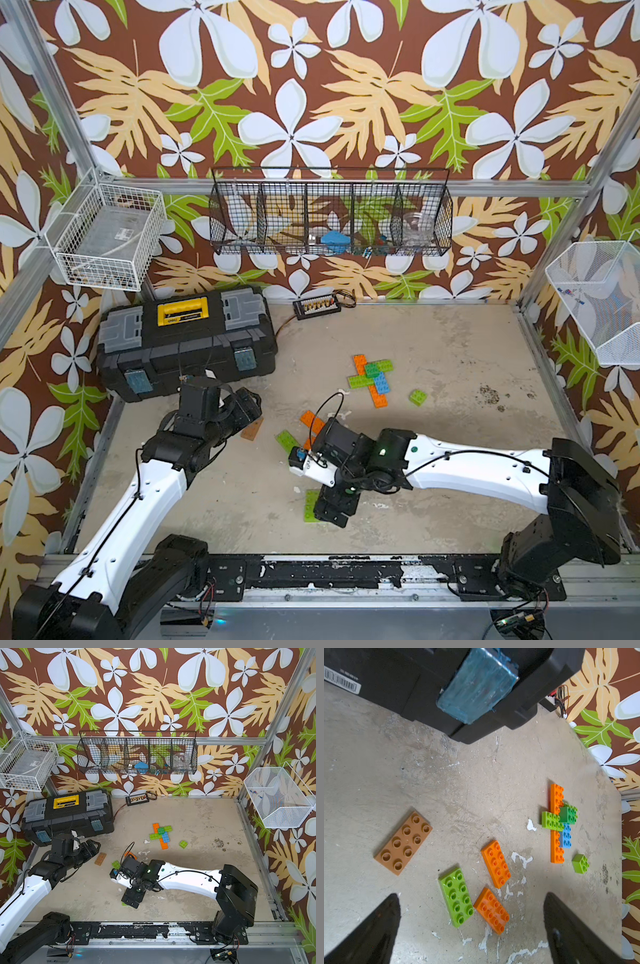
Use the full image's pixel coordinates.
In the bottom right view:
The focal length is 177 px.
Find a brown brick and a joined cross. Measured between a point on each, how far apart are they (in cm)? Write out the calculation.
Brown brick: at (404, 843), depth ≈ 20.1 cm
Joined cross: at (558, 824), depth ≈ 37.4 cm
Offset across the image ≈ 25.8 cm
Depth offset = 37.4 - 20.1 = 17.3 cm
Straight-line distance = √(offset across the image² + depth offset²) = √(25.8² + 17.3²) = 31.1 cm
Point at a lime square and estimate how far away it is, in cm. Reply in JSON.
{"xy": [580, 863], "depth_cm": 42.3}
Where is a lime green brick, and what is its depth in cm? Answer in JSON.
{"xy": [456, 897], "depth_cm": 23.1}
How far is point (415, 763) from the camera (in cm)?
22.9
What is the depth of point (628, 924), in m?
0.625
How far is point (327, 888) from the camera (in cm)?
16.6
